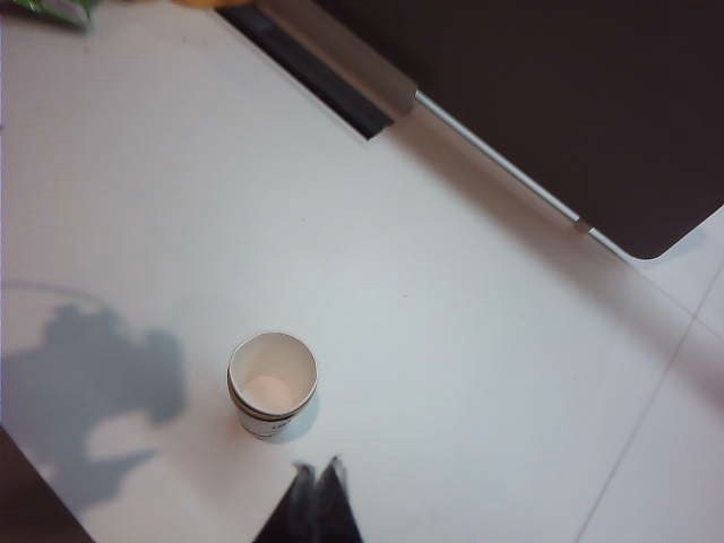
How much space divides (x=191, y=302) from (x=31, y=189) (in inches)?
9.16

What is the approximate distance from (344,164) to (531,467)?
0.453m

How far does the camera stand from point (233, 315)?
571 mm

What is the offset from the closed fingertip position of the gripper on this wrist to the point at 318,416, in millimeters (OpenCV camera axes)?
(-43, 115, 438)

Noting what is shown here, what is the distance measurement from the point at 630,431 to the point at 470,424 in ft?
0.669

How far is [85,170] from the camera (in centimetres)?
62.3

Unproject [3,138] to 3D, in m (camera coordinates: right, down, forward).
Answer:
(-0.438, -0.158, 0.619)

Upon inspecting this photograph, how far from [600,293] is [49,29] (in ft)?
2.818

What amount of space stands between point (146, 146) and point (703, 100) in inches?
25.68

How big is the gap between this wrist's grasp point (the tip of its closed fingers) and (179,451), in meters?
0.446

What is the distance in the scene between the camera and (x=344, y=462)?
1.695ft

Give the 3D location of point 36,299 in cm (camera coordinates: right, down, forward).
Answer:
(-33.9, 3.0, 52.9)

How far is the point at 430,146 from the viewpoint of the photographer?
0.792 metres

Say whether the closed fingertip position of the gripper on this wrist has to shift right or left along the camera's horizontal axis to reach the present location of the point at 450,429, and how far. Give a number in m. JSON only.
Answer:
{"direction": "right", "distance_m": 0.099}

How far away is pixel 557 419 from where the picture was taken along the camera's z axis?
598 millimetres

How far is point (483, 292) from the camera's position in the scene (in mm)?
669

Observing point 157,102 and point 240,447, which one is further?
point 157,102

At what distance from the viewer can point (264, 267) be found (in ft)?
2.005

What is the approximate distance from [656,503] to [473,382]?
0.237m

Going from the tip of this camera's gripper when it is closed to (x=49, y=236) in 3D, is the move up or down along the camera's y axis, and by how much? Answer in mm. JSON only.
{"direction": "up", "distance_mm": 73}

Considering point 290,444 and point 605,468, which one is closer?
point 290,444

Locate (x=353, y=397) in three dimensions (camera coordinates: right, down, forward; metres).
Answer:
(-0.016, 0.138, 0.554)

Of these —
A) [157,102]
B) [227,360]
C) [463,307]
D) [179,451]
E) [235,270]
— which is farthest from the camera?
[157,102]

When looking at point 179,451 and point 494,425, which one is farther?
point 494,425

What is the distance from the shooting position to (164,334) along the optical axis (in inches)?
21.31

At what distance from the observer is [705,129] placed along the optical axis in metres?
0.568

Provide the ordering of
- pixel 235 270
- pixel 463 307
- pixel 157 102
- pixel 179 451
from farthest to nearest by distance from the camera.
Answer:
1. pixel 157 102
2. pixel 463 307
3. pixel 235 270
4. pixel 179 451
